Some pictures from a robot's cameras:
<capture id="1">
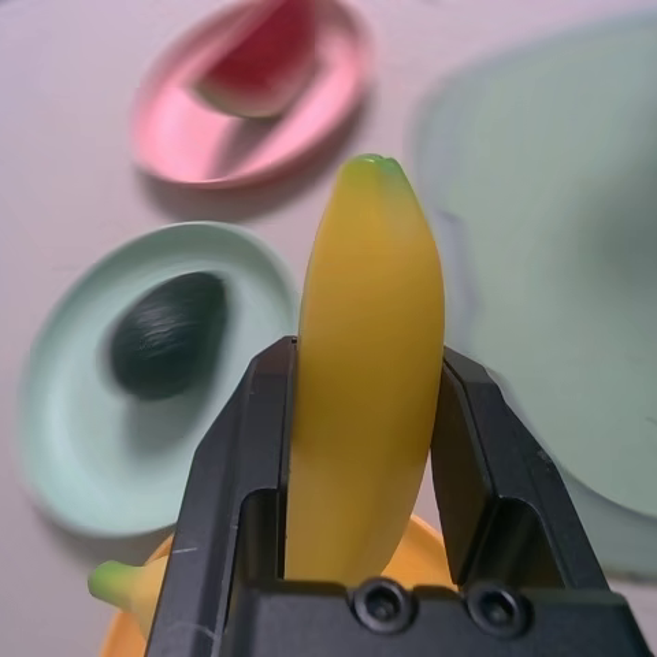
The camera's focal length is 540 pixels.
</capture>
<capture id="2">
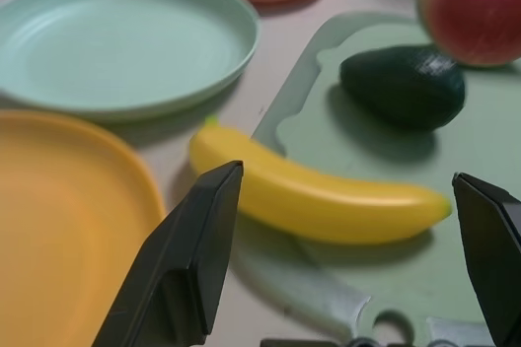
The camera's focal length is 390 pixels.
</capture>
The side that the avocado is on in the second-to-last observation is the left.
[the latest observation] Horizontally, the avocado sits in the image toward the right.
